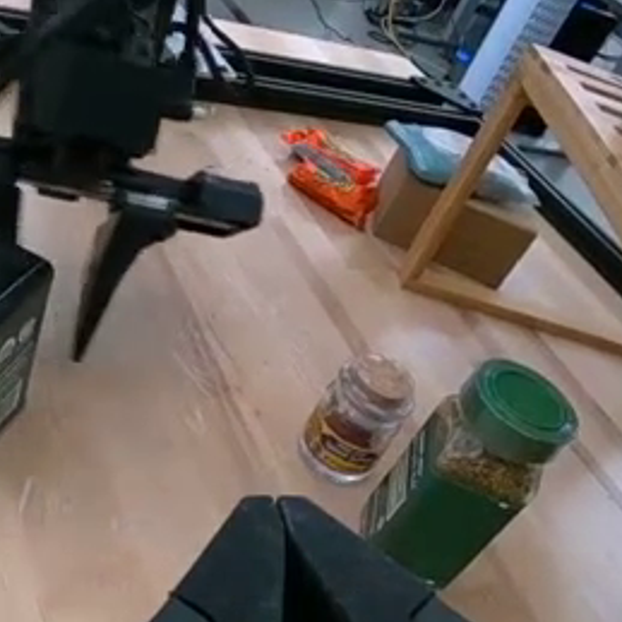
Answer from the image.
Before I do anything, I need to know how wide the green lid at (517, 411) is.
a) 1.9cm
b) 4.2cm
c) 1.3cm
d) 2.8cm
b
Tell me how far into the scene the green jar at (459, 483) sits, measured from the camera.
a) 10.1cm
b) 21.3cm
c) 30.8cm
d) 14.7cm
c
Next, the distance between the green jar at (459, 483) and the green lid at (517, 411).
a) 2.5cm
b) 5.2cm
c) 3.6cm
c
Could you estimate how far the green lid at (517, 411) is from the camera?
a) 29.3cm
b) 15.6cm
a
